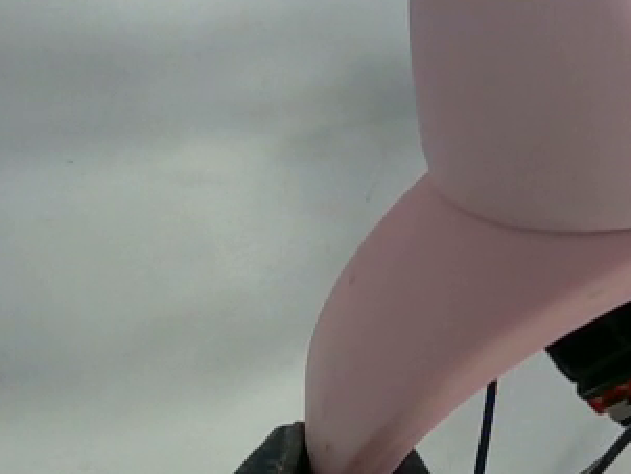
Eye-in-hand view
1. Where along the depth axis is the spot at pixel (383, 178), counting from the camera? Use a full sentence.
From where the picture was taken, the spot at pixel (383, 178) is about 44.7 centimeters away.
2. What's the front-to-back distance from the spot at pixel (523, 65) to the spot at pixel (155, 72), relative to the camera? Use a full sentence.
The distance from the camera to the spot at pixel (155, 72) minus the distance to the spot at pixel (523, 65) comes out to 25.2 centimeters.
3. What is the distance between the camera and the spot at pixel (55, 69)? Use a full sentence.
The photo places the spot at pixel (55, 69) at a depth of 31.8 centimeters.
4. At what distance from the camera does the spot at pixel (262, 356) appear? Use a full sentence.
The spot at pixel (262, 356) is at a depth of 40.9 centimeters.
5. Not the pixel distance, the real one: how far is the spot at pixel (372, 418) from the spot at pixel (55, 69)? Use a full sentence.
The segment joining the spot at pixel (372, 418) and the spot at pixel (55, 69) has a length of 24.9 centimeters.
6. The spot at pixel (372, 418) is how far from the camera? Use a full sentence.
The camera is separated from the spot at pixel (372, 418) by 10.8 centimeters.
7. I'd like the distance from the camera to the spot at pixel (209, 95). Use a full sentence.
The distance between the lens and the spot at pixel (209, 95) is 36.5 centimeters.
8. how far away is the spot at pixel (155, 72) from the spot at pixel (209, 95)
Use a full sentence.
The spot at pixel (209, 95) and the spot at pixel (155, 72) sit about 2.7 centimeters from each other.
